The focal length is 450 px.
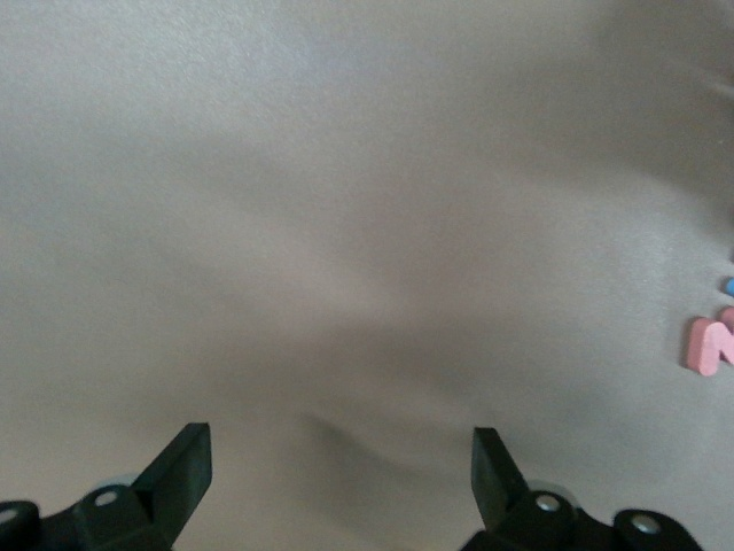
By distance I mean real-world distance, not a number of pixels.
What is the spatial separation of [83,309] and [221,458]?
9.4cm

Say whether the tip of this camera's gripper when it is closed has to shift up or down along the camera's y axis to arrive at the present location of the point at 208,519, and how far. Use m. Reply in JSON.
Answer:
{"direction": "down", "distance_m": 0.056}

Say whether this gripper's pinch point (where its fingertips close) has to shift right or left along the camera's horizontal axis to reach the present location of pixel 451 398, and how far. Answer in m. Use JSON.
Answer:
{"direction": "right", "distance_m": 0.048}

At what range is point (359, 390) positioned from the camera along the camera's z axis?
0.677ft

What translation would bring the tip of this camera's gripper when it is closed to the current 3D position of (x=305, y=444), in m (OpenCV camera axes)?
(-0.021, 0.016, 0.047)

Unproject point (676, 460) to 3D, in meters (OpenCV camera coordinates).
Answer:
(0.148, 0.088, 0.214)

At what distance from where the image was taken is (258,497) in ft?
0.709

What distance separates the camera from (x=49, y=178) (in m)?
0.188

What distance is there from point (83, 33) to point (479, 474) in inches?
8.79

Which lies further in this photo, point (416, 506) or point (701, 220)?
point (416, 506)

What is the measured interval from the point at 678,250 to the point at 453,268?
0.100 m

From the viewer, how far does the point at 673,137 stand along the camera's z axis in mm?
186

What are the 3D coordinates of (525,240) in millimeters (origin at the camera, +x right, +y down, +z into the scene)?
(68, -17, 194)

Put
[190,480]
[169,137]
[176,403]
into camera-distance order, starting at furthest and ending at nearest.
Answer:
[176,403] → [169,137] → [190,480]

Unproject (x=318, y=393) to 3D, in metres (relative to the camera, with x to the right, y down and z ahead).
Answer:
(-0.024, 0.052, 0.206)

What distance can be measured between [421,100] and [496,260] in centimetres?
7.5

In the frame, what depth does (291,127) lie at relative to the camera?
0.185 metres

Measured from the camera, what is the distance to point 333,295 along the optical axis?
0.650ft

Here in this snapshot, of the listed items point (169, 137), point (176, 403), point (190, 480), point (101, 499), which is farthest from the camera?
point (176, 403)

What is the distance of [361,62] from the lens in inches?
7.10

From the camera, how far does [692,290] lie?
0.652 ft

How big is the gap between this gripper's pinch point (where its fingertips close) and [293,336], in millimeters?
58

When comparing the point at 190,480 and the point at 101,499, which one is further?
the point at 190,480

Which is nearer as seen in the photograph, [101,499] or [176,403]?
[101,499]

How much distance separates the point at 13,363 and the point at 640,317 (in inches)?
11.35

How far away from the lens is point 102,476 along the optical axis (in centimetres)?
21.3

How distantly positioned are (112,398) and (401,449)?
13.8 centimetres
